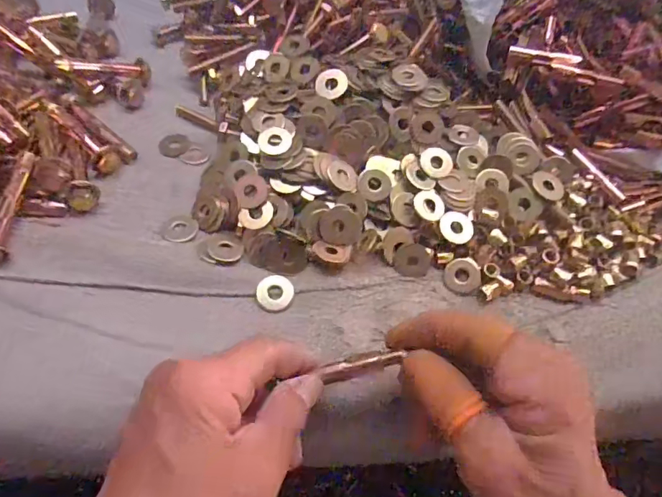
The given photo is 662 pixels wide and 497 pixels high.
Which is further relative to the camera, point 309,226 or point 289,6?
point 289,6

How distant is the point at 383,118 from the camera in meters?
0.30

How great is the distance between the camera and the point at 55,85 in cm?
32.7

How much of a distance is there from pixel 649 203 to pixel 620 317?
8.7 cm

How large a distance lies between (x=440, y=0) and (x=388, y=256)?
205mm

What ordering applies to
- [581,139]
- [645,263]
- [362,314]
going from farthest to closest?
1. [581,139]
2. [645,263]
3. [362,314]

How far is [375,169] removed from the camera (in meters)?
0.29

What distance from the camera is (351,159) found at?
11.65 inches

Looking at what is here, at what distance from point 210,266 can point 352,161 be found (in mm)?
108

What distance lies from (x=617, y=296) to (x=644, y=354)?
0.04 meters

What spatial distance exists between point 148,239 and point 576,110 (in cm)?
29.1

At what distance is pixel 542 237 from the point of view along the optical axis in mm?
288

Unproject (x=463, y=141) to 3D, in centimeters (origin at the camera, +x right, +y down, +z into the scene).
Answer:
(8.7, -7.1, 31.3)

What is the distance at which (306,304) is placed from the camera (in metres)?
0.27

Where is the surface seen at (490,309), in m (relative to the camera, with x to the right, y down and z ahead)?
(0.094, 0.036, 0.280)

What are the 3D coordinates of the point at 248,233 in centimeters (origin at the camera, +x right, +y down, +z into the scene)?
(-4.9, -0.9, 28.2)

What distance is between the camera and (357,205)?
290 mm

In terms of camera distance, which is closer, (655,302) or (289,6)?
(655,302)

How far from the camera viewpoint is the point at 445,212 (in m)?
0.29

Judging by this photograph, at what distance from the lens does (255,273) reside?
275 mm

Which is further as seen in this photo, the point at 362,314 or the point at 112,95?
the point at 112,95

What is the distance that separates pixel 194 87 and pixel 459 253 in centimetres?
22.5

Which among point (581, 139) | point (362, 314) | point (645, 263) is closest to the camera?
point (362, 314)
